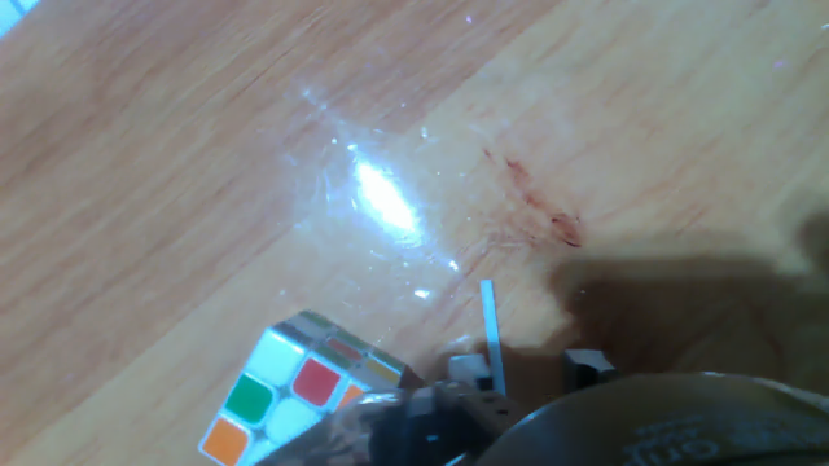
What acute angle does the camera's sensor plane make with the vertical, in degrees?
89
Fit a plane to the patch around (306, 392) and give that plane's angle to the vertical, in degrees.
86
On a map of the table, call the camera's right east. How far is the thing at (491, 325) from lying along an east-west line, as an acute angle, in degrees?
82
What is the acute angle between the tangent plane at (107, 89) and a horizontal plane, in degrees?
0
